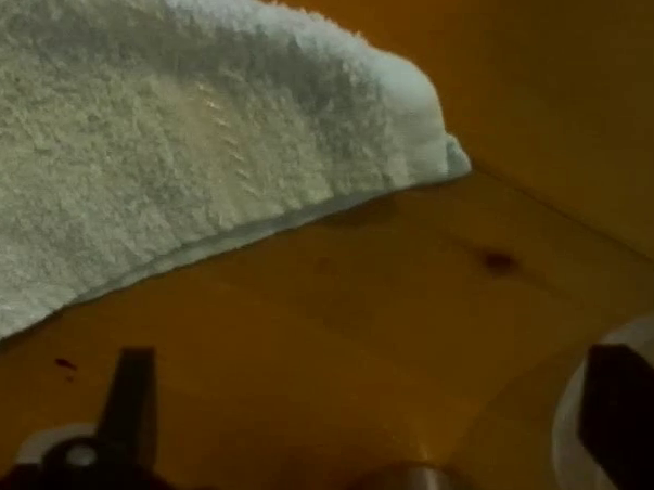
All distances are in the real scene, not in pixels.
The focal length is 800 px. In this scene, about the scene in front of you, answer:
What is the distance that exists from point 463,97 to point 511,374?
10.3cm

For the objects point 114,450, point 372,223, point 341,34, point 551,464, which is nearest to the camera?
point 114,450

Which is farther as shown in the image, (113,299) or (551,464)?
(551,464)

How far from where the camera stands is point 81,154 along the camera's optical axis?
249mm

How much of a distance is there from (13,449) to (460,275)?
18.2cm

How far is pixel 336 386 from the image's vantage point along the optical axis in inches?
11.50

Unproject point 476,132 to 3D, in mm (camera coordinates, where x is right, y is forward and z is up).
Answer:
(46, 259, 35)

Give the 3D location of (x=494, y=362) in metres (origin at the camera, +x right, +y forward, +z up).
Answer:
(0.058, 0.291, -0.042)

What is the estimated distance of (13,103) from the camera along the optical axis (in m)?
0.241

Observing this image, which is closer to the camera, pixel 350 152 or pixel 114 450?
pixel 114 450

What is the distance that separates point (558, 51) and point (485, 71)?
21 mm

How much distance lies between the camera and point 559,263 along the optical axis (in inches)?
10.93

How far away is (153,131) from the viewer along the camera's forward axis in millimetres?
247

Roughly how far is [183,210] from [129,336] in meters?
0.054

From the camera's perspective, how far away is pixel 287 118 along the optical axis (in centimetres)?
24.6

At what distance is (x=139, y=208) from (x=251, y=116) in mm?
49

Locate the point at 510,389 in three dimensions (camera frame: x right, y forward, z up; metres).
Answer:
(0.065, 0.296, -0.052)

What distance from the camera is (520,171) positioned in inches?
10.42

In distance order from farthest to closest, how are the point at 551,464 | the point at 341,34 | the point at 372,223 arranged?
the point at 551,464 → the point at 372,223 → the point at 341,34

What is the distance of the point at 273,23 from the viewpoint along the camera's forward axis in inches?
9.08

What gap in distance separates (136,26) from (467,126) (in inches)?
4.20

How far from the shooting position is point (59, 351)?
281mm

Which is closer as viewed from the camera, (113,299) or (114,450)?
(114,450)
